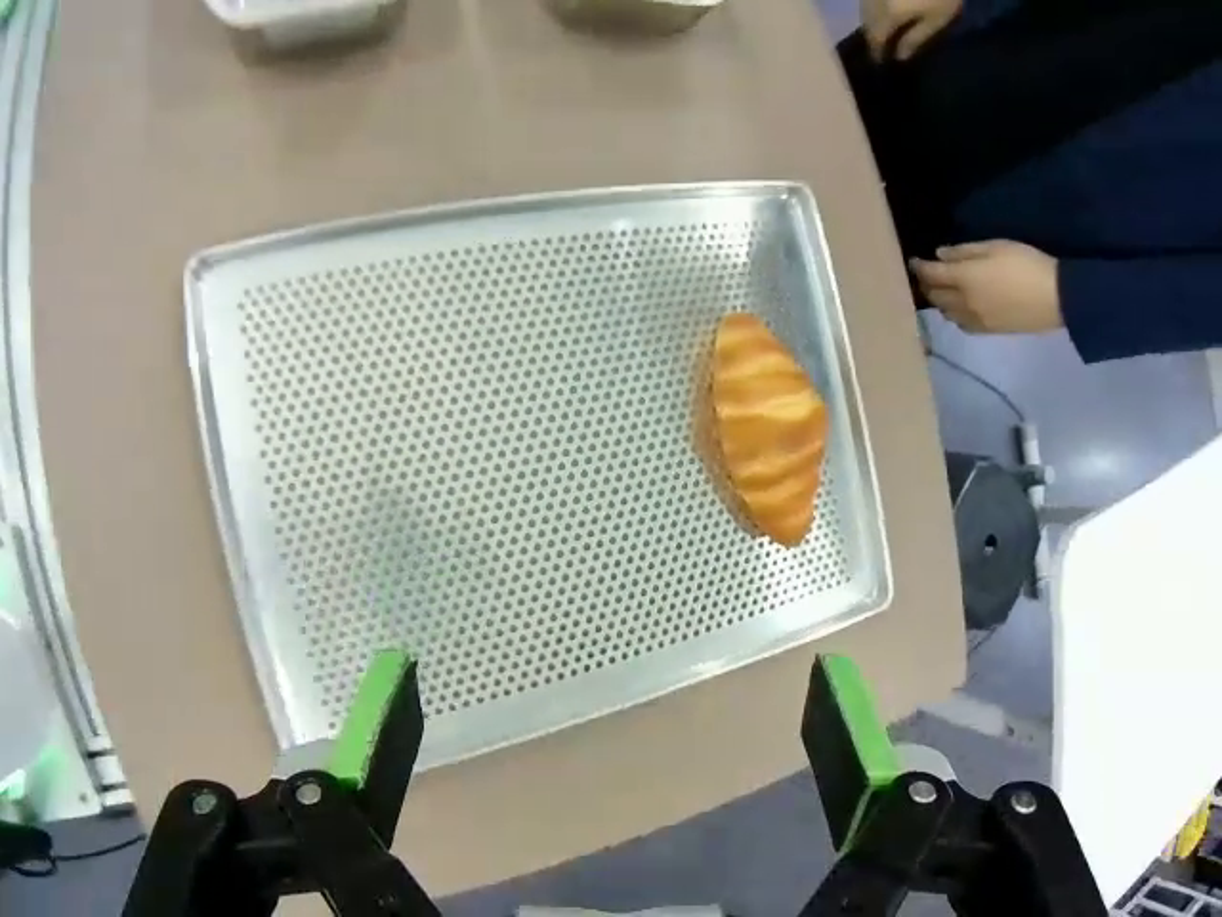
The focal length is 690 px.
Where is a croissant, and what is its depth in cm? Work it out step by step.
Pixel: (770, 415)
Opposite edges: (765, 325), (777, 541)
Apparent size = √((777 − 765)² + (541 − 325)²) = 216 px
Real size ≈ 13.1 cm
Distance from the camera = focal length × real size / apparent size = 690 × 13.1 / 216 = 41.8 cm
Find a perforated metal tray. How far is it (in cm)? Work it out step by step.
Pixel: (443, 392)
Opposite edges: (488, 202), (588, 716)
Apparent size = √((588 − 488)² + (716 − 202)²) = 524 px
Real size ≈ 30.8 cm
Distance from the camera = focal length × real size / apparent size = 690 × 30.8 / 524 = 40.6 cm
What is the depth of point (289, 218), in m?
0.35
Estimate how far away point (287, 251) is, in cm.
34.6
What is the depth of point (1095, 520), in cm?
56.4
